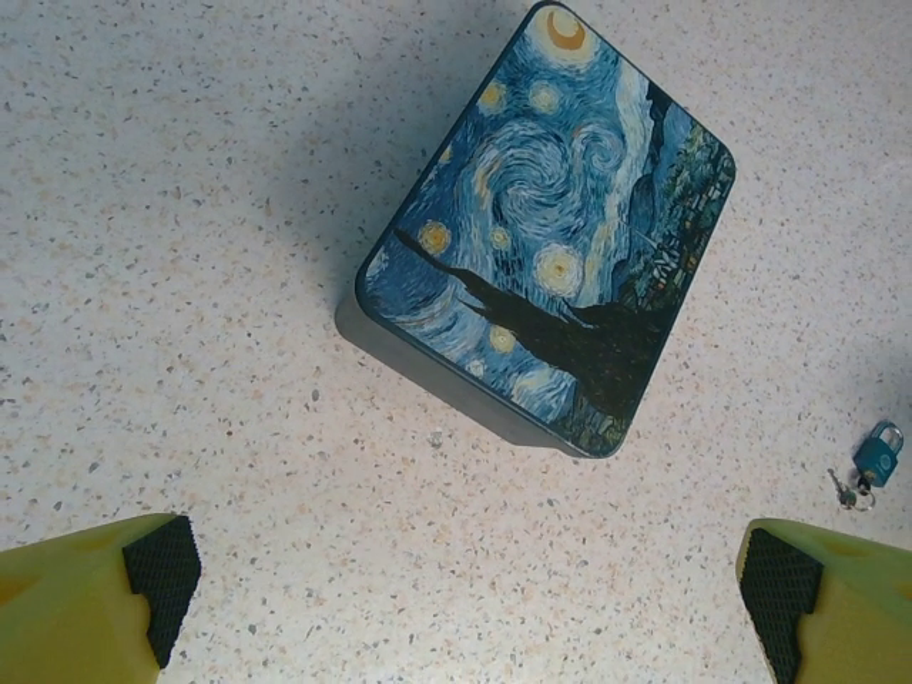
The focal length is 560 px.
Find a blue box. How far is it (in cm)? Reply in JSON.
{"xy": [550, 228], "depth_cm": 23.3}
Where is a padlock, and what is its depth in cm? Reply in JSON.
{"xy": [879, 456], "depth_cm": 37.5}
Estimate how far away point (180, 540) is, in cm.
9.0
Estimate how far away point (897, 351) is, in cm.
40.9
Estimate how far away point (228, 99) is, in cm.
26.9
